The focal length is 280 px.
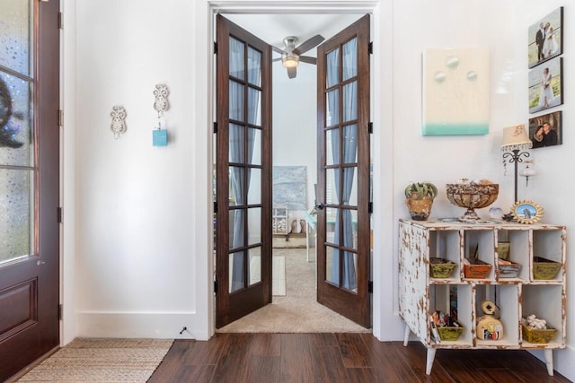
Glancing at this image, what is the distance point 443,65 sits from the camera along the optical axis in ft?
6.41

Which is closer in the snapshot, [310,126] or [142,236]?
[142,236]

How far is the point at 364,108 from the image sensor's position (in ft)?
7.12

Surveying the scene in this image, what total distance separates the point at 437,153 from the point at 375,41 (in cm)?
95

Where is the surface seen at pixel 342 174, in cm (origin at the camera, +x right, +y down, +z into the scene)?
(48, -15, 241)

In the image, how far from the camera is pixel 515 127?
177cm

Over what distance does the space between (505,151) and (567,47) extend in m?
0.66

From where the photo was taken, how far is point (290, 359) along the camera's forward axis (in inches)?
70.4

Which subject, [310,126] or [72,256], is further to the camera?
[310,126]

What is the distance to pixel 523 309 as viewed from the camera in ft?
6.05

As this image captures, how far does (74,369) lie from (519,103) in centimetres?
341

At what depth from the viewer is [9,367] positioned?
1.59 metres

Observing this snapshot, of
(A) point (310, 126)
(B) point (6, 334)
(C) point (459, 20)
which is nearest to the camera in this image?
(B) point (6, 334)

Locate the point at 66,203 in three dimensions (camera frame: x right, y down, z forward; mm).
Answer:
(-1567, 83, 1959)

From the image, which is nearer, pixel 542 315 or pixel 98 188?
pixel 542 315

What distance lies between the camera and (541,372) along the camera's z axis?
1662mm

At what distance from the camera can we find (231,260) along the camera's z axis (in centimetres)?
231

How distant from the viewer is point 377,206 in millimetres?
2051

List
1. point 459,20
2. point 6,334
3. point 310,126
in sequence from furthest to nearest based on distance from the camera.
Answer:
1. point 310,126
2. point 459,20
3. point 6,334

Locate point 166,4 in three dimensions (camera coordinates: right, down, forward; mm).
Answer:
(-886, -1377, 2031)

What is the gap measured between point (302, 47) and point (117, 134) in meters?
2.37

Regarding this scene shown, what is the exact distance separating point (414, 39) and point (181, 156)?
1912 millimetres

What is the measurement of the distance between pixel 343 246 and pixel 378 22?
1.77m
